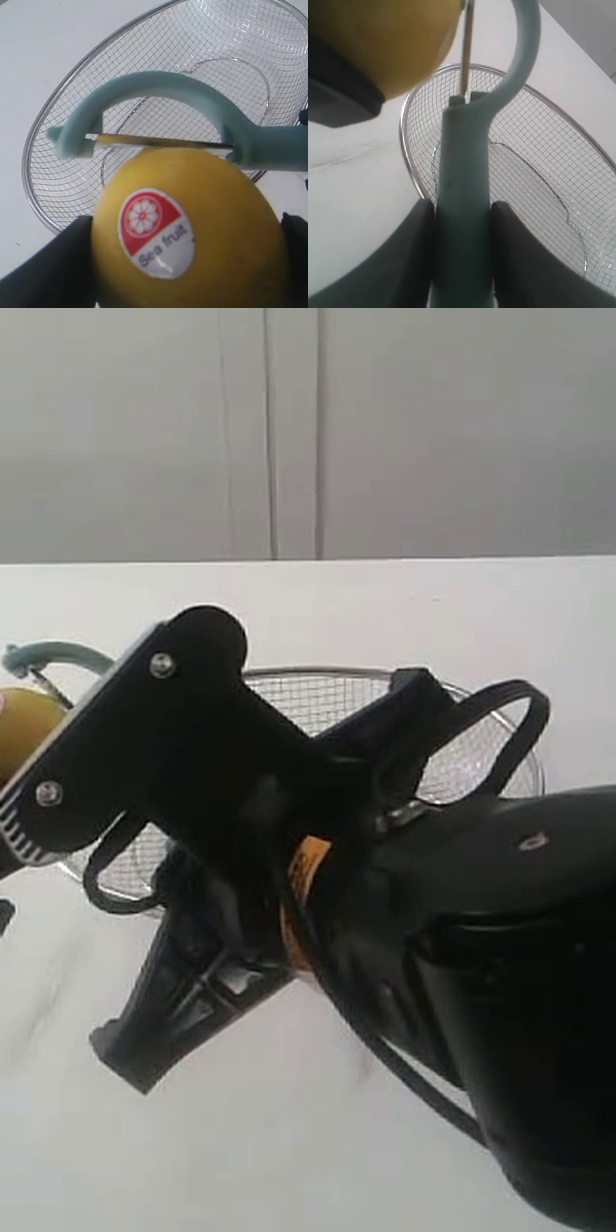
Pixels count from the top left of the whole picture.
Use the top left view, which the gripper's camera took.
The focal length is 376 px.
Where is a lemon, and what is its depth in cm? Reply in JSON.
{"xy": [185, 242], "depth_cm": 9.3}
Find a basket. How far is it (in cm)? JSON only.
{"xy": [307, 35], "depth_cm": 36.8}
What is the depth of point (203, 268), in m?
0.092
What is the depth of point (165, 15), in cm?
43.1
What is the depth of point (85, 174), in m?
0.387
